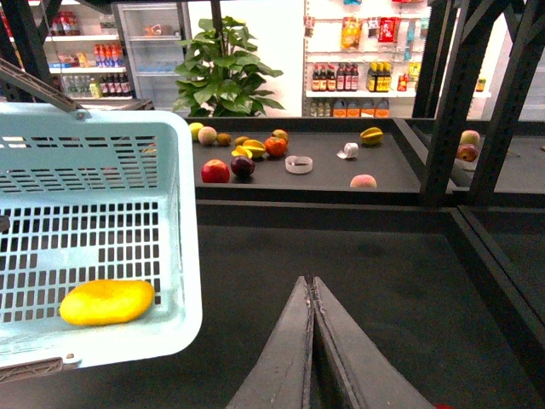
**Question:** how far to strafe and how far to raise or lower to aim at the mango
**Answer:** left 23.1cm / down 26.5cm

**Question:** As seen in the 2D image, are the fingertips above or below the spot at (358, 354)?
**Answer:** above

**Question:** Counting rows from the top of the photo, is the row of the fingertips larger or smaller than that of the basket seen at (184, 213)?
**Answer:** larger

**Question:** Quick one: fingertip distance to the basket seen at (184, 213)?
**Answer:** 30.3cm

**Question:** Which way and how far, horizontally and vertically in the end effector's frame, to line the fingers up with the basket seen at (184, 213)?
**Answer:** left 10.9cm / down 12.7cm

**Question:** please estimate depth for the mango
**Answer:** 45.0cm

